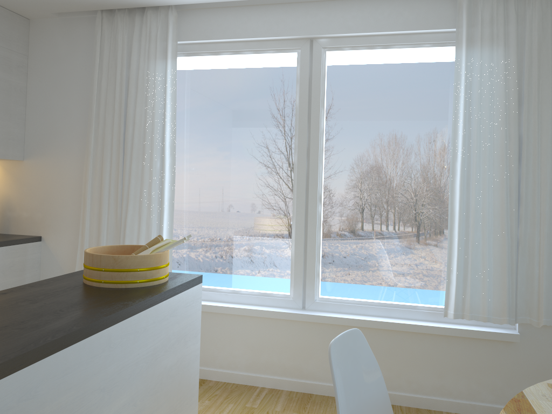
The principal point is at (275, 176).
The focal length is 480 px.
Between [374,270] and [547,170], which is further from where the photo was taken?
[374,270]

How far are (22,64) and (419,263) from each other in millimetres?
3398

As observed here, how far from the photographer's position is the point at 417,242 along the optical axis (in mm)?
3210

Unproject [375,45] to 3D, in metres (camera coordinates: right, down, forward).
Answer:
(0.69, -0.91, 3.30)

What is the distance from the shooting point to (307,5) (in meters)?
3.34

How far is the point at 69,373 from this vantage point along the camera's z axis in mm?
1404

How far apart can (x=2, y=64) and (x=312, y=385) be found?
129 inches

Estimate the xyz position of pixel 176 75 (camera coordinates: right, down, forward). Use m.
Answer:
(-0.74, -0.75, 3.54)

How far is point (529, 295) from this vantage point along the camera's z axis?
2876 millimetres

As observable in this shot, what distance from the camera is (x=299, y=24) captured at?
335cm

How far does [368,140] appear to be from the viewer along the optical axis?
3306mm

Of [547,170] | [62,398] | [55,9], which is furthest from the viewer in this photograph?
[55,9]

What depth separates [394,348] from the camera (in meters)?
3.14

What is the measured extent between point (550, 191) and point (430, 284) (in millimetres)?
935

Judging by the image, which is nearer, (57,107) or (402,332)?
(402,332)

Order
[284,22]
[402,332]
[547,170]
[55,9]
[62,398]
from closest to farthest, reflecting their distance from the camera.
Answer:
[62,398]
[547,170]
[402,332]
[284,22]
[55,9]

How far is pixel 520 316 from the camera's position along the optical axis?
2880mm

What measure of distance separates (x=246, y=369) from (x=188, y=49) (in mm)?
2378

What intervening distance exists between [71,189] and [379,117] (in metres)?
2.42

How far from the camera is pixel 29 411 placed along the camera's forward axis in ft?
4.10

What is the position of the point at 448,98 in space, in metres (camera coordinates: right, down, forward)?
(1.15, -0.52, 3.19)

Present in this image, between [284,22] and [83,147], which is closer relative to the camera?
[284,22]

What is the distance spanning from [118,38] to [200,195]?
4.42 ft
